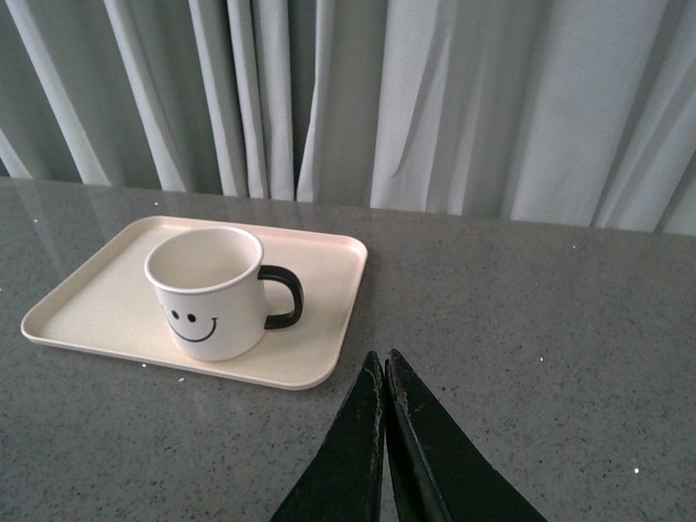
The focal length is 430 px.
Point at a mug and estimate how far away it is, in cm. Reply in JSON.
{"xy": [207, 274], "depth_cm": 40.3}
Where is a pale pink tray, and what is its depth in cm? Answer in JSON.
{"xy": [102, 310], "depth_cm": 43.4}
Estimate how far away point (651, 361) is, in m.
0.380
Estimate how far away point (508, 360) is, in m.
0.381
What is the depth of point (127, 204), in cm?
62.8
